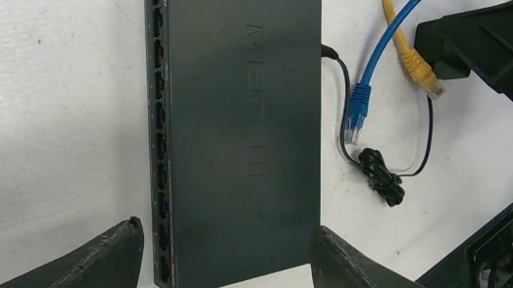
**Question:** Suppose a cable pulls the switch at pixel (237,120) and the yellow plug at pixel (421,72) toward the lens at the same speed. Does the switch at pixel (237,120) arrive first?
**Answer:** yes

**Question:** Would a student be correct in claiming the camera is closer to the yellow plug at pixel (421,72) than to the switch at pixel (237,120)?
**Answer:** no

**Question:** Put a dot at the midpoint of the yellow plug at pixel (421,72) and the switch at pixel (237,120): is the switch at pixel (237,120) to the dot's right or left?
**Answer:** left

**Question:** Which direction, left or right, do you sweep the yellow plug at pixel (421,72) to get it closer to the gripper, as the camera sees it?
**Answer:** left

